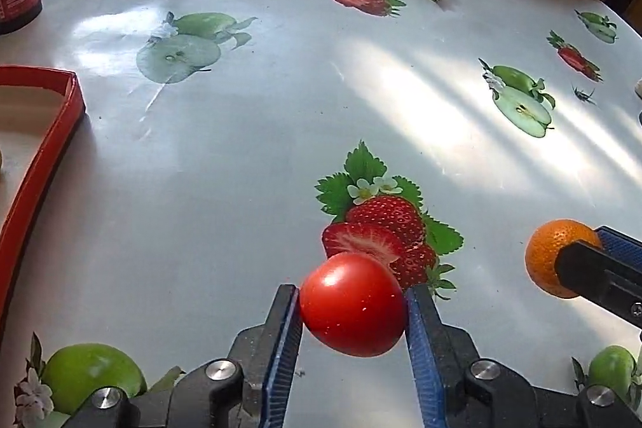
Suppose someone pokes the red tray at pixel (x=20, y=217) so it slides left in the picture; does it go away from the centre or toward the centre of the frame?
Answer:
Away from the centre.
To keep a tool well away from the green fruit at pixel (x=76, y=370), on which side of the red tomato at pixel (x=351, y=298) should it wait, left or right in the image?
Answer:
Right.
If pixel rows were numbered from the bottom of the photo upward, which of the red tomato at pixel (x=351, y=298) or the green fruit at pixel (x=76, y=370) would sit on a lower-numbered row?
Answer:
The green fruit.
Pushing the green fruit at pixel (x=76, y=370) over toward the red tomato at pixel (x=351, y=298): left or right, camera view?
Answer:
Right.
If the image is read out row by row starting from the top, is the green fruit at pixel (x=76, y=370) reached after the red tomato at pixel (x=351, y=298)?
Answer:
Yes.
